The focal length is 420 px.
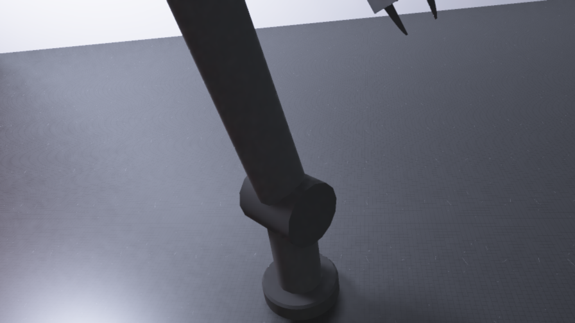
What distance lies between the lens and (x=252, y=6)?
98.28 inches

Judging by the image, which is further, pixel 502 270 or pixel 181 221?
pixel 181 221

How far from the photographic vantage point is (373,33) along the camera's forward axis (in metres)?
2.13

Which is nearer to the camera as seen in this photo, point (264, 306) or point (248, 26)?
point (248, 26)

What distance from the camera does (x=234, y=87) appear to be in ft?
1.57

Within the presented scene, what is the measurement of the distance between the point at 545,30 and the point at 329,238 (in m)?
1.58

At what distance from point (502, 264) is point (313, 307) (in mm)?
351

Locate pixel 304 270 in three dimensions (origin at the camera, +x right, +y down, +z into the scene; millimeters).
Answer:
(28, 178, 677)

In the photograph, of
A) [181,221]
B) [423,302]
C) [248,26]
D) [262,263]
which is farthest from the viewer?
[181,221]

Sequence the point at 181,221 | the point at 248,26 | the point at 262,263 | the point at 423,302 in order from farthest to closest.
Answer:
the point at 181,221 → the point at 262,263 → the point at 423,302 → the point at 248,26

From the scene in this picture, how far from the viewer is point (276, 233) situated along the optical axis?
0.62 metres

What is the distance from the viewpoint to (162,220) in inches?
39.02

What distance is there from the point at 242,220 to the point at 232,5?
0.60m

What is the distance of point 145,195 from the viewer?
1093 mm

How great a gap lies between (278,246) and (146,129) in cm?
96.5

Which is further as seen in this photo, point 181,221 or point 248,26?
point 181,221

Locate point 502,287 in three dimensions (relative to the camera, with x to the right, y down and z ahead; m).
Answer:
(0.361, 0.212, 0.701)

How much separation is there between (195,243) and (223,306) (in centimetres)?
19.6

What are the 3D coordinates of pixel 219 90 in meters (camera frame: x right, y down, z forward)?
(-0.079, -0.083, 0.484)

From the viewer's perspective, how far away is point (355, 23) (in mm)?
2346

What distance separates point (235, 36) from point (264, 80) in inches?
2.67

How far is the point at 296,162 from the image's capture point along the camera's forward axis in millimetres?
583

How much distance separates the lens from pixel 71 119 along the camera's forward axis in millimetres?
1641
